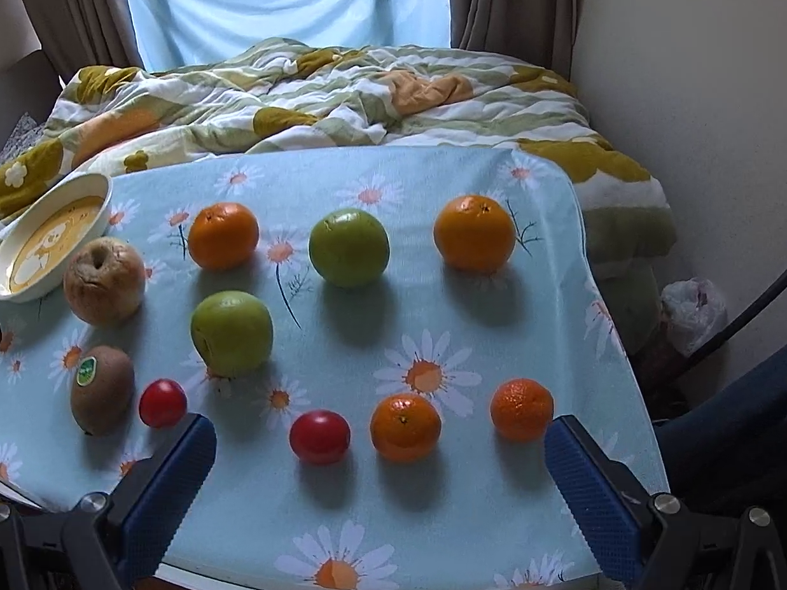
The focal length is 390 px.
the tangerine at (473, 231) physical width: 5.7 cm
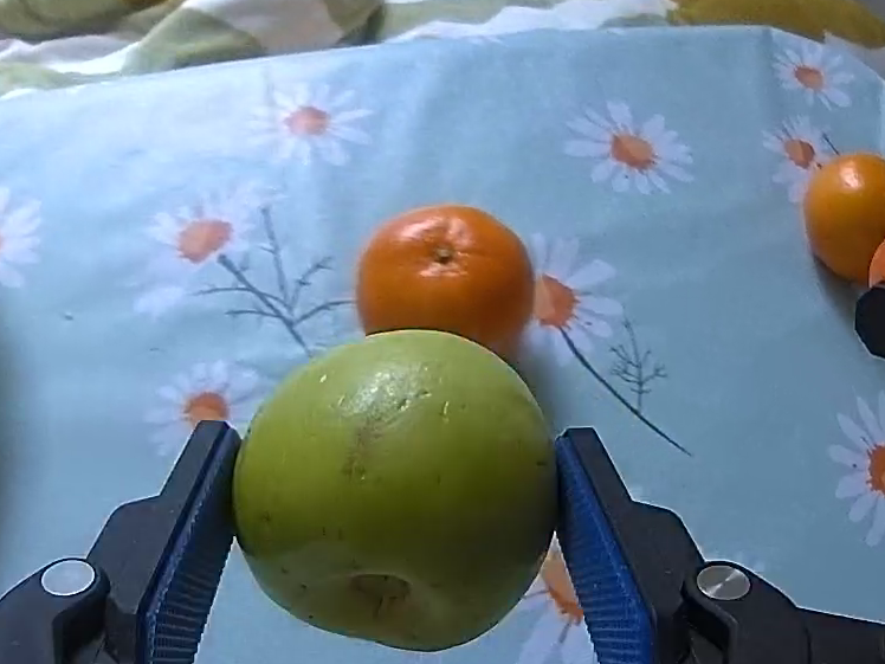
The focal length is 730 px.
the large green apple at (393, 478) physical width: 4.7 cm
